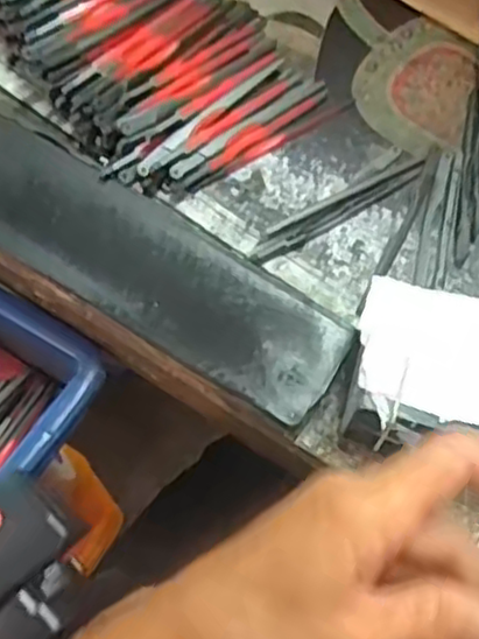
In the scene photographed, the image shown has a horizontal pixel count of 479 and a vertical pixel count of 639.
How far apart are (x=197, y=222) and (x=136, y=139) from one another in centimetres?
4.8

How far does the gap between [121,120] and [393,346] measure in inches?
6.80

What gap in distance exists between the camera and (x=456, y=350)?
0.318 m

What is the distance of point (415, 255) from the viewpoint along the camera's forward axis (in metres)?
0.384

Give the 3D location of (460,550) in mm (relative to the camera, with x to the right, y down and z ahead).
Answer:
(73, 76, 247)

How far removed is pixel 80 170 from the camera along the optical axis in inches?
14.99

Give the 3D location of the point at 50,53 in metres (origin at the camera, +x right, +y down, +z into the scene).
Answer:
(-0.092, -0.129, 0.388)

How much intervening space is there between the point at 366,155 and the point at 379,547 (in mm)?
239

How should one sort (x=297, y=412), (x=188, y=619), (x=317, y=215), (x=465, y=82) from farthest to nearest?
(x=465, y=82) → (x=317, y=215) → (x=297, y=412) → (x=188, y=619)

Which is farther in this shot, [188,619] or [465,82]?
[465,82]

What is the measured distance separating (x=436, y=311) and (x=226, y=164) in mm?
134

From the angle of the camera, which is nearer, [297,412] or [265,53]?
[297,412]

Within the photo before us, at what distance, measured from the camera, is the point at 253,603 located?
21.3 centimetres

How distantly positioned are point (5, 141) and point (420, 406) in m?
0.236

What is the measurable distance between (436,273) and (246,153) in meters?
0.112

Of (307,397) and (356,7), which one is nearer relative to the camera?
(307,397)

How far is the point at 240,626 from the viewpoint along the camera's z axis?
0.210 meters

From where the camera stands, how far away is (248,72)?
1.345 feet

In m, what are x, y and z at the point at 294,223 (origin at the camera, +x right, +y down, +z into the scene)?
(0.027, -0.046, 0.382)

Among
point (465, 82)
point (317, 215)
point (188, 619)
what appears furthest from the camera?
point (465, 82)

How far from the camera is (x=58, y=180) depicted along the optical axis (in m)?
0.376

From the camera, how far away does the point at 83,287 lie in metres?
0.352

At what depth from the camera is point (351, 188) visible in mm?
396
